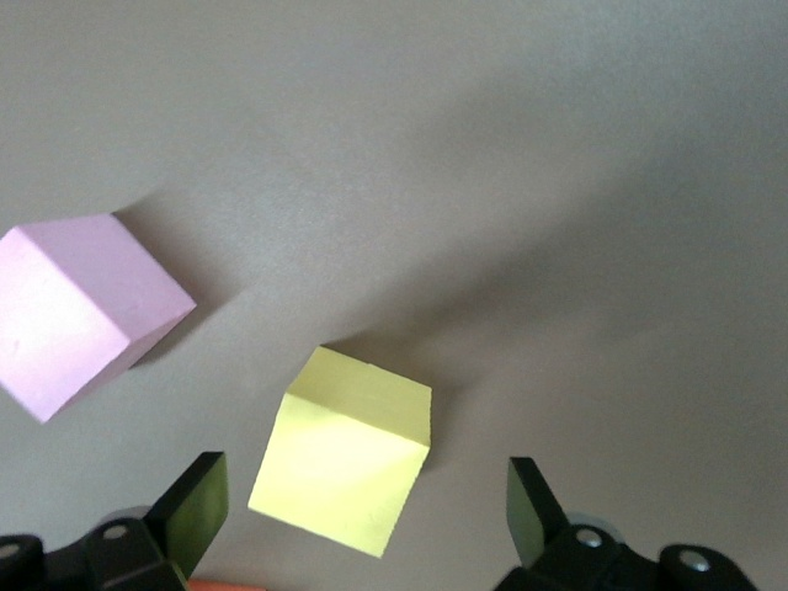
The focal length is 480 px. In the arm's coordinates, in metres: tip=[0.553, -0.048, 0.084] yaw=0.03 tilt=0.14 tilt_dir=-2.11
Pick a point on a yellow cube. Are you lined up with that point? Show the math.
Yellow cube: at (345, 448)
Going straight down, the gripper lands at: (378, 435)
Gap right in the picture ≈ -0.014 m
Gap up in the picture ≈ -0.007 m
Picture right, in the arm's axes = (cos(yaw), sin(yaw)) = (cos(0.03), sin(0.03)) = (1.000, 0.030)
Picture up, in the arm's axes = (-sin(yaw), cos(yaw)) = (-0.030, 1.000)
Move = gap right × picture right + gap up × picture up = -0.014 × (1.000, 0.030) + (-0.007) × (-0.030, 1.000) = (-0.014, -0.007) m
Target = tip + move = (0.553, -0.048) + (-0.014, -0.007) = (0.539, -0.055) m
Distance to move = √((-0.014)² + (-0.007)²) = 0.016 m
Lined up (within 0.02 m)? 0.016 < 0.02, so yes
